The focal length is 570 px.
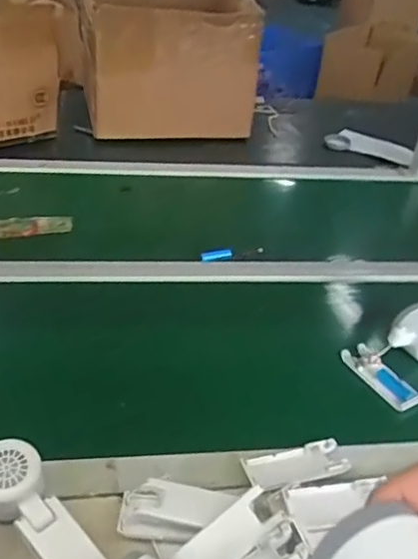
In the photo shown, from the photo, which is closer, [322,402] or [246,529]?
[246,529]

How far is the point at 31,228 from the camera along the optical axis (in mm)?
901

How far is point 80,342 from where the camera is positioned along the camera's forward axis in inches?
30.15

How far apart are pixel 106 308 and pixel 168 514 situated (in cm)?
34.2

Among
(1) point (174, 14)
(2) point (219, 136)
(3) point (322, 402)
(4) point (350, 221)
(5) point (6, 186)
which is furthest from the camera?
(4) point (350, 221)

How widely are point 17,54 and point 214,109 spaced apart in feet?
1.33

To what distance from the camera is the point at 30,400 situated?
2.437 ft

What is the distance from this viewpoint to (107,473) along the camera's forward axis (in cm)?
54.9

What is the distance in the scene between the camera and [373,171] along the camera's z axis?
3.986ft

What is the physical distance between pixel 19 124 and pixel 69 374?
591 millimetres

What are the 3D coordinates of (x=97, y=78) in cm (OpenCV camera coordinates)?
(-21.9, -39.3, 112.9)

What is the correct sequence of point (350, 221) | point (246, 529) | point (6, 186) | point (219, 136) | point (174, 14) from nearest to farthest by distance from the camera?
1. point (246, 529)
2. point (6, 186)
3. point (174, 14)
4. point (219, 136)
5. point (350, 221)

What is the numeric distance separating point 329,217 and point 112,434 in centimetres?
85.6

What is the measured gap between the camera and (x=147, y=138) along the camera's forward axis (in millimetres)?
1234

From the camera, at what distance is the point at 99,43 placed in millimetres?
1096

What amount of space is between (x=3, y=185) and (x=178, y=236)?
341 mm

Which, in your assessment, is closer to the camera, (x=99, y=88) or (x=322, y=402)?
(x=322, y=402)

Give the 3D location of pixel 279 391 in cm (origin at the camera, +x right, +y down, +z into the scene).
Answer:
(8.8, 13.9, 70.8)

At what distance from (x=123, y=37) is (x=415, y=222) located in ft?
2.45

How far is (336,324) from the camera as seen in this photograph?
74.7 centimetres

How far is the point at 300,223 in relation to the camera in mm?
1459

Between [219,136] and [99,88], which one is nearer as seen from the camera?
[99,88]

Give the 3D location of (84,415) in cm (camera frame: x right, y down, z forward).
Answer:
(-16.6, 18.1, 75.0)
